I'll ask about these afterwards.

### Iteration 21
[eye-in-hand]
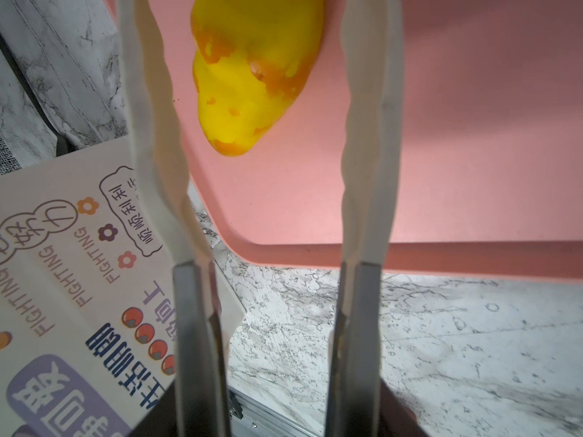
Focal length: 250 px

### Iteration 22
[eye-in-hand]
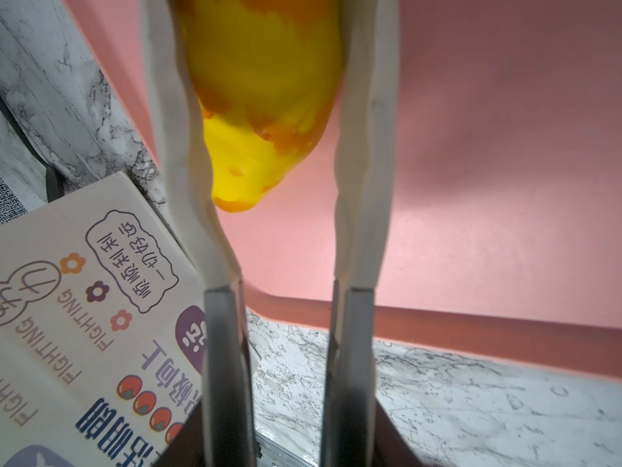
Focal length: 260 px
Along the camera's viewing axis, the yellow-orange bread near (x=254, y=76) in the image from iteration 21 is 0.100 metres out.
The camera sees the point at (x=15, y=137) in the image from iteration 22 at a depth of 0.284 metres.

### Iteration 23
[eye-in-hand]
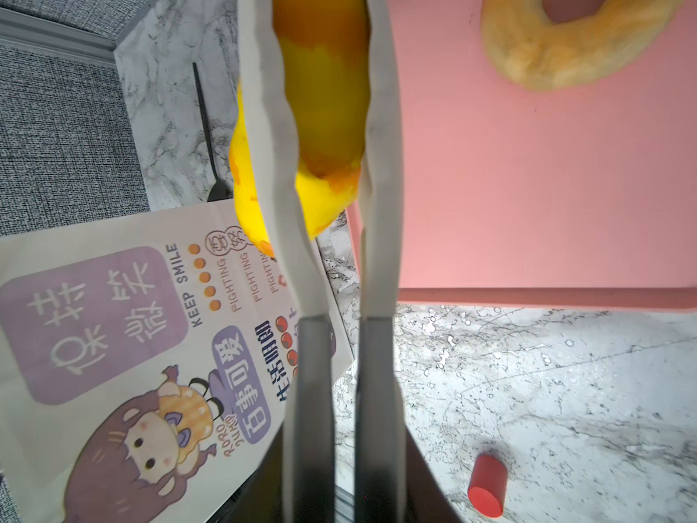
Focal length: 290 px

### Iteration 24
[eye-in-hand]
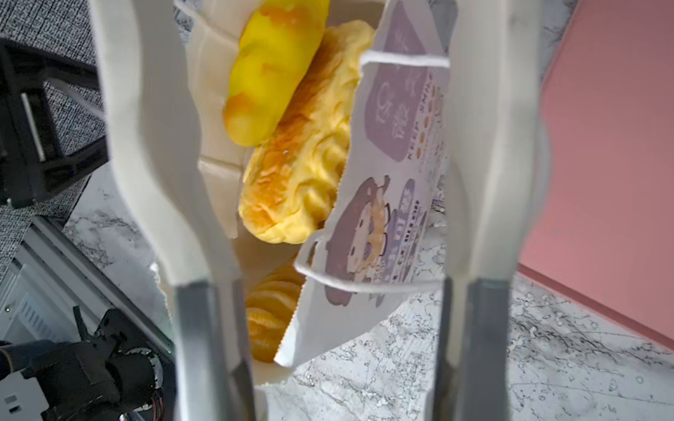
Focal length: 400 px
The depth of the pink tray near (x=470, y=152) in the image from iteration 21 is 0.109 metres.
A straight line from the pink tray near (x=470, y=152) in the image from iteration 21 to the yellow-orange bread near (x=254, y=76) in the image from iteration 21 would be 0.098 metres long.
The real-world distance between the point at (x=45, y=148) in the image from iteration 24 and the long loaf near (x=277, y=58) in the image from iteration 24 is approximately 0.119 metres.
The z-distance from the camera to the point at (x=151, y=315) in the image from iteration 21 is 0.196 metres.
